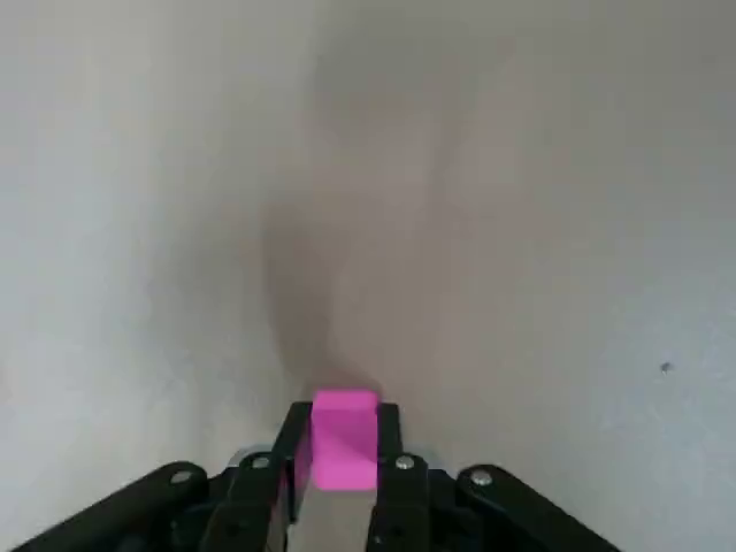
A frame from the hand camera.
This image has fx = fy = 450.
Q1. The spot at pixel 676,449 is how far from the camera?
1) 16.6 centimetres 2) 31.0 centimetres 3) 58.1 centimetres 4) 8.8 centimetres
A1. 1) 16.6 centimetres

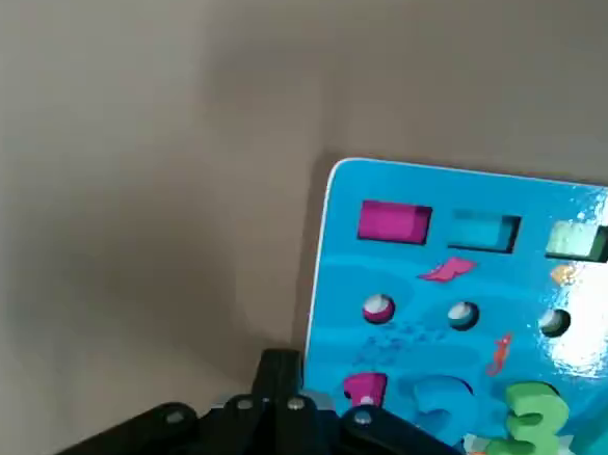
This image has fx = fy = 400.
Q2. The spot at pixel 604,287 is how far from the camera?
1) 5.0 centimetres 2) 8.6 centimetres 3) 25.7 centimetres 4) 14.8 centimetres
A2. 4) 14.8 centimetres

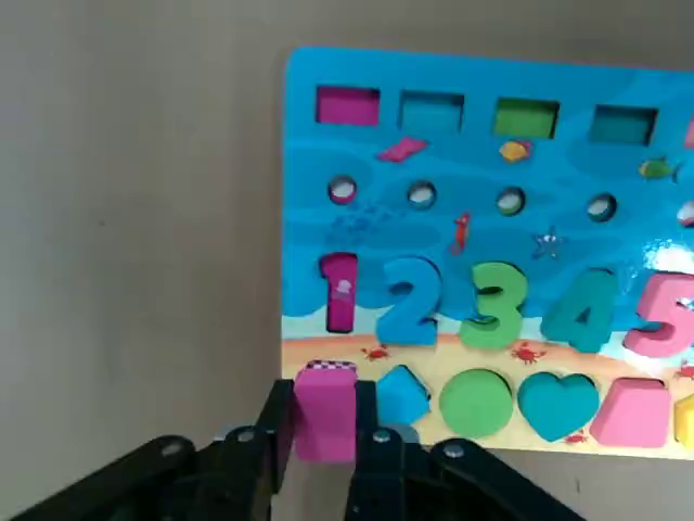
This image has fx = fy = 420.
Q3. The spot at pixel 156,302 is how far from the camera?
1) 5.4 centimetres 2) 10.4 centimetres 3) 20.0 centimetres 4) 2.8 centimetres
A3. 3) 20.0 centimetres

